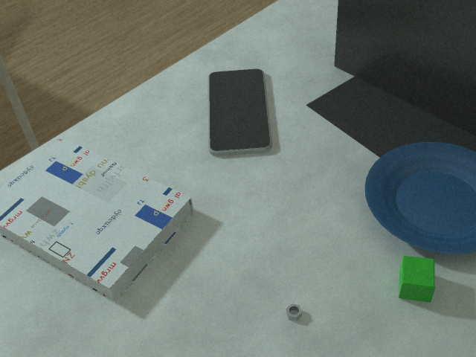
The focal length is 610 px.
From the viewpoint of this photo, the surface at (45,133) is 209.2 cm away.
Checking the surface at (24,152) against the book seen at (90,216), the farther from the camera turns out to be the surface at (24,152).
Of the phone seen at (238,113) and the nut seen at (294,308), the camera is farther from the phone.
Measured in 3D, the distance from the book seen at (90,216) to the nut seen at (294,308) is 22.4 cm.
